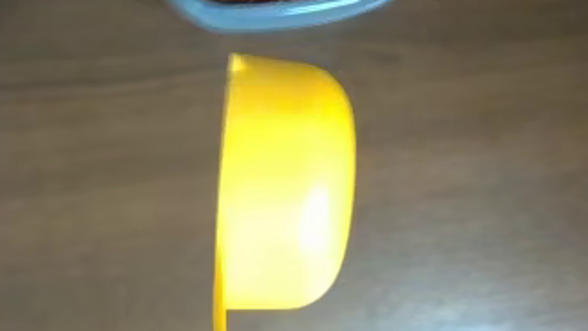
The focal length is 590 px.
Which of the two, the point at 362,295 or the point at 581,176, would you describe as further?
the point at 581,176

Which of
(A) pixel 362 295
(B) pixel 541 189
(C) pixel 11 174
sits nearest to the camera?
(C) pixel 11 174

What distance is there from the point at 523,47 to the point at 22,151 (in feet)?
1.23

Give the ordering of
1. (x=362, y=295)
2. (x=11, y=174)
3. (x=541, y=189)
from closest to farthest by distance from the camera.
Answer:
(x=11, y=174), (x=362, y=295), (x=541, y=189)

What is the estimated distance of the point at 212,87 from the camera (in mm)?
419

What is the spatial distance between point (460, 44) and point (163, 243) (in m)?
0.26

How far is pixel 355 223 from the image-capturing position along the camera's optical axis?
1.396ft

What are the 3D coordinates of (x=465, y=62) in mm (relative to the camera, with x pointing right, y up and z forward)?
(126, 76, 457)

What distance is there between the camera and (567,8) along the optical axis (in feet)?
1.57

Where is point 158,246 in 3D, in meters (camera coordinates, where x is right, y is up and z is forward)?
(-0.095, -0.057, 0.398)

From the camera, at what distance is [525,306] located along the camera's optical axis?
441 mm

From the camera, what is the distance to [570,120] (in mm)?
466

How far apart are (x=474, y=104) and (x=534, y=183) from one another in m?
0.07

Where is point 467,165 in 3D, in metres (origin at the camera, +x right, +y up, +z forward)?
(0.126, -0.001, 0.447)

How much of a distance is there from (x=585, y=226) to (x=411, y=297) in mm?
144

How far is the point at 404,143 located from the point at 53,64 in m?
0.26

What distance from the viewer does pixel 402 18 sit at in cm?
45.2

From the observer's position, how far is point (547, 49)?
1.544 feet

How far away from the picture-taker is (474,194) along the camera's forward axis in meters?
0.45

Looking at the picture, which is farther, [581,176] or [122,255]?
[581,176]

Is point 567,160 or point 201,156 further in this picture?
point 567,160

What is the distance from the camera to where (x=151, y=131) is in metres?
0.41

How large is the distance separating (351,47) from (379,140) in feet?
0.23
